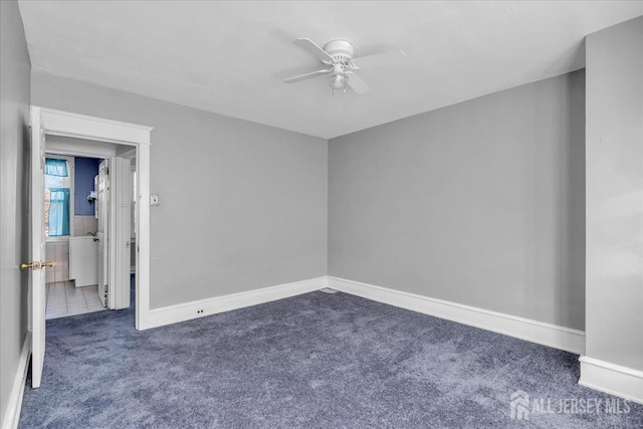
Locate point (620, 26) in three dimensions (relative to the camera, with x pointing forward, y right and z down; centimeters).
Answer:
(230, 208, -131)

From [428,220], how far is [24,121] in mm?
4009

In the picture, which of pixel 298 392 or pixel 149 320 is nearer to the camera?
pixel 298 392

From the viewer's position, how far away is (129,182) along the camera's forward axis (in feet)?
14.6

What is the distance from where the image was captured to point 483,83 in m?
3.27

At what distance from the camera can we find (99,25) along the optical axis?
2297 mm

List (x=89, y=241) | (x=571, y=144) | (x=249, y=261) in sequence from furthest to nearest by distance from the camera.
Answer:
1. (x=89, y=241)
2. (x=249, y=261)
3. (x=571, y=144)

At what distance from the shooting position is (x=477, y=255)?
3.68 meters

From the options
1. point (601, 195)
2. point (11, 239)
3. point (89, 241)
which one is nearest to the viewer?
point (11, 239)

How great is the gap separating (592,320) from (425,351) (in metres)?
1.28

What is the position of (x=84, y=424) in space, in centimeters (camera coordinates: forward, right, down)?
(197, -140, 125)

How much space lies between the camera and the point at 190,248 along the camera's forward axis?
13.0ft

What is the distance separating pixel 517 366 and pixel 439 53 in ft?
8.62

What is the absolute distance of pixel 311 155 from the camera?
5.27 m

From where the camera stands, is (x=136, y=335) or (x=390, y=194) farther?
(x=390, y=194)

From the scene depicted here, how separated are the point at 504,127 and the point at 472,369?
7.84 feet

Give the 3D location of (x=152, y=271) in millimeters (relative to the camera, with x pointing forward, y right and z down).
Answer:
(3646, -1862, 630)

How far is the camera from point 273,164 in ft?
15.6

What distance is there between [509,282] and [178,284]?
11.9 ft

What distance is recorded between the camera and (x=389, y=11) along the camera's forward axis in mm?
2133

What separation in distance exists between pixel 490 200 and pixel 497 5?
202 centimetres

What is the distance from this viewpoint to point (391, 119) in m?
4.41

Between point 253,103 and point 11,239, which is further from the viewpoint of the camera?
point 253,103
